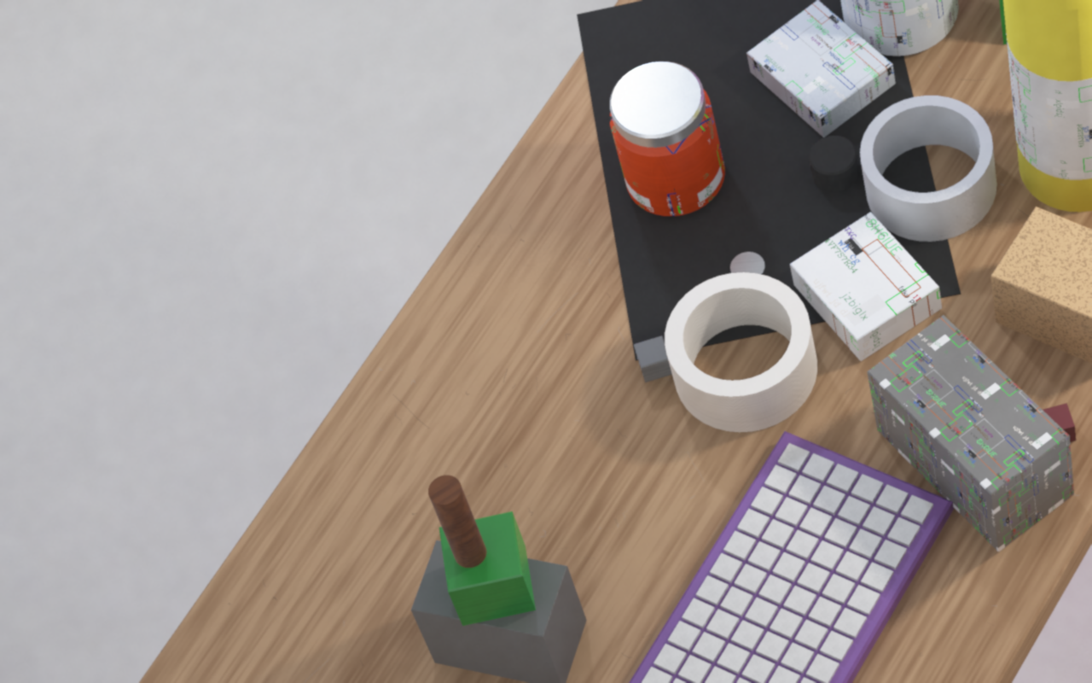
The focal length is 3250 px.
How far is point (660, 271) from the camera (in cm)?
234.5
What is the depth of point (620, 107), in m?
2.304
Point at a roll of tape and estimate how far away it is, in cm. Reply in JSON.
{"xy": [728, 312], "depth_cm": 229.2}
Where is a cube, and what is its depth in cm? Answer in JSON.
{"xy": [493, 576], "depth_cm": 208.7}
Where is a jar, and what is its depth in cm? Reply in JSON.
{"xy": [666, 139], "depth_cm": 228.9}
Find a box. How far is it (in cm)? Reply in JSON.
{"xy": [866, 286], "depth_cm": 227.3}
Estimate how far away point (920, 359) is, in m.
2.175
